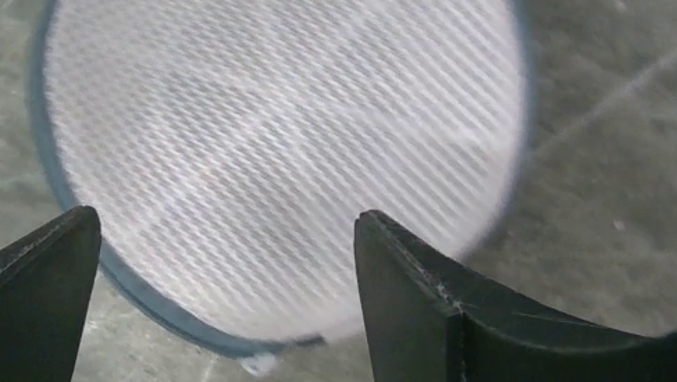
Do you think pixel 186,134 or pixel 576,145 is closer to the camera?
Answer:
pixel 186,134
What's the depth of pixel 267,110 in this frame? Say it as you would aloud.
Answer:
one hundred ninety-seven millimetres
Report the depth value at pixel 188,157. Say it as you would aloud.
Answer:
one hundred ninety-two millimetres
